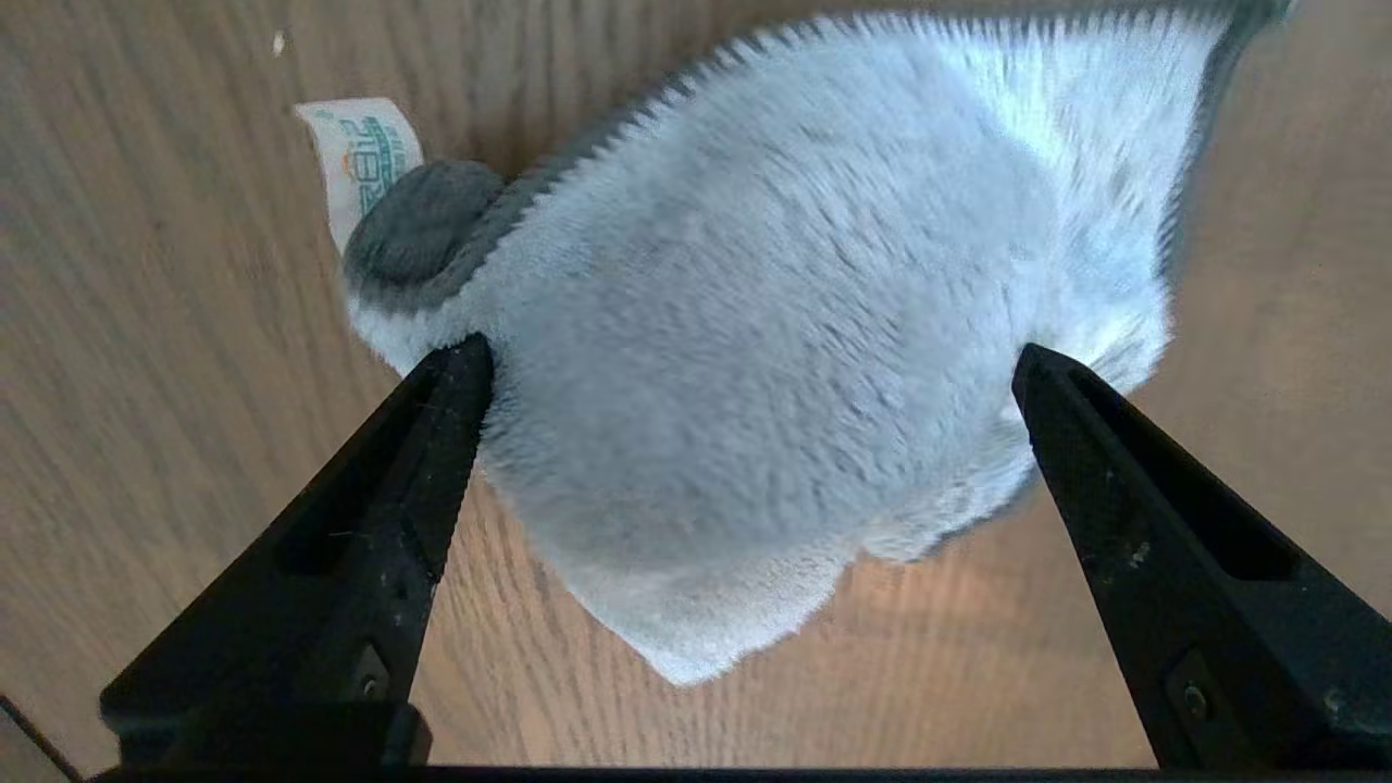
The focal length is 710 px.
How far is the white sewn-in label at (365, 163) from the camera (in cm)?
14.2
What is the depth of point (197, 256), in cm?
14.8
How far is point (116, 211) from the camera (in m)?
0.14
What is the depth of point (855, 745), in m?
0.25
